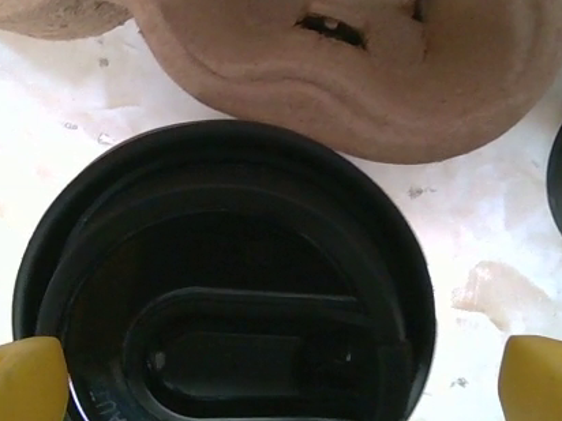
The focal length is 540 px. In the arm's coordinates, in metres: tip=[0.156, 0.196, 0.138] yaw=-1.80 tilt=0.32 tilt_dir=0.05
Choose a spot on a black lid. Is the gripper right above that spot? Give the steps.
Black lid: at (229, 284)
Where the gripper would land: (286, 342)
Error right in the picture: about -0.011 m
Error up in the picture: about 0.011 m
Picture right, in the arm's axes = (cos(yaw), sin(yaw)) = (cos(-1.80), sin(-1.80)) = (-0.227, -0.974)
Picture up, in the arm's axes = (-sin(yaw), cos(yaw)) = (0.974, -0.227)
Move = error right * picture right + error up * picture up = -0.011 * (-0.227, -0.974) + 0.011 * (0.974, -0.227) = (0.013, 0.008) m
New position = tip + move = (0.156, 0.196) + (0.013, 0.008) = (0.169, 0.204) m
Distance to move = sqrt(0.013^2 + 0.008^2) = 0.015 m
Lined up (within 0.02 m)? 0.015 < 0.02, so yes
